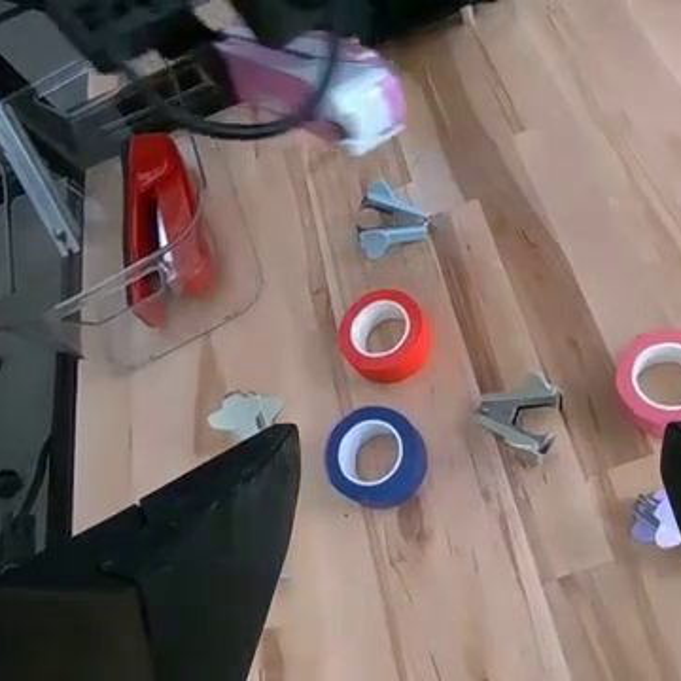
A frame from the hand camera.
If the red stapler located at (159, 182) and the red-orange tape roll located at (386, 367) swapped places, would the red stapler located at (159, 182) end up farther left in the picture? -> no
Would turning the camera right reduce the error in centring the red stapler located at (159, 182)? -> no
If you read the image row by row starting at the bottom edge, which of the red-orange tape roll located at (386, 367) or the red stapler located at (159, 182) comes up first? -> the red-orange tape roll
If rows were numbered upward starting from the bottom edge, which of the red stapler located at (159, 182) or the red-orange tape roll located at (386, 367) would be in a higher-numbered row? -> the red stapler
